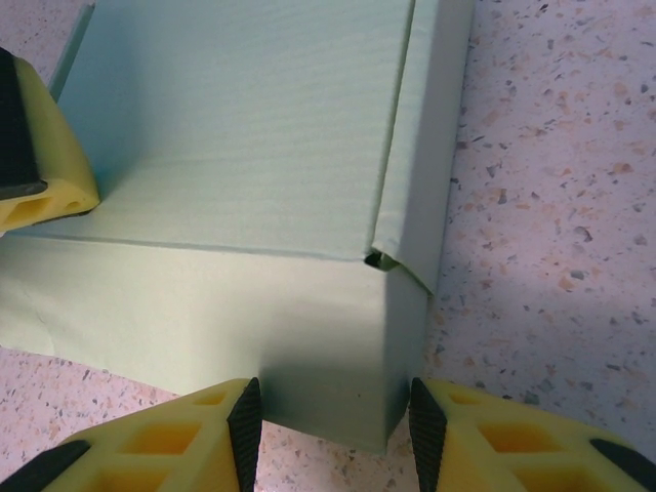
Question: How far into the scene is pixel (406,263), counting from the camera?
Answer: It's 8.6 centimetres away.

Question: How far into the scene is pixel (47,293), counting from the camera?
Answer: It's 13.2 centimetres away.

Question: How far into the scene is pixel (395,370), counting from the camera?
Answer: It's 8.9 centimetres away.

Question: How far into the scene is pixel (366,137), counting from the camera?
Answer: It's 9.2 centimetres away.

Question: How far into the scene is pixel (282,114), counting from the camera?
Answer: It's 10.5 centimetres away.

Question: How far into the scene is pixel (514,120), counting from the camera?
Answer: It's 11.5 centimetres away.

